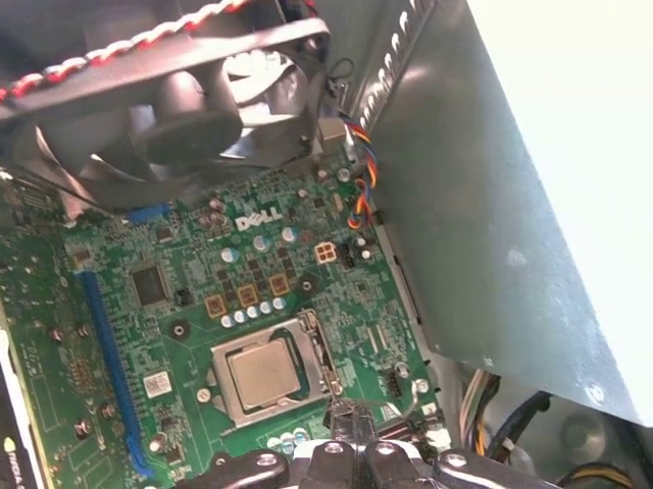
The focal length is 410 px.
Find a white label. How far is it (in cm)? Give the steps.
Location: (157, 384)
Opposite edges: (145, 388), (169, 380)
Size in the image = sqrt((169 - 145)^2 + (388 - 380)^2) = 25 px
Real size: about 1.4 cm
Depth = focal length * real size / size in the image = 410 * 1.4 / 25 = 23.0 cm
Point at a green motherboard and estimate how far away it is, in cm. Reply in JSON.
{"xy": [246, 310], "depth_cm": 23.1}
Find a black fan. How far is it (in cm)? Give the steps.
Location: (155, 126)
Opposite edges: (12, 163), (324, 75)
Size in the image = sqrt((324 - 12)^2 + (163 - 75)^2) = 324 px
Real size: about 9.3 cm
Depth = focal length * real size / size in the image = 410 * 9.3 / 324 = 11.8 cm
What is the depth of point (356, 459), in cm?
10.3
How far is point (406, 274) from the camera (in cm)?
24.9
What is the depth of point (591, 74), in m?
0.109
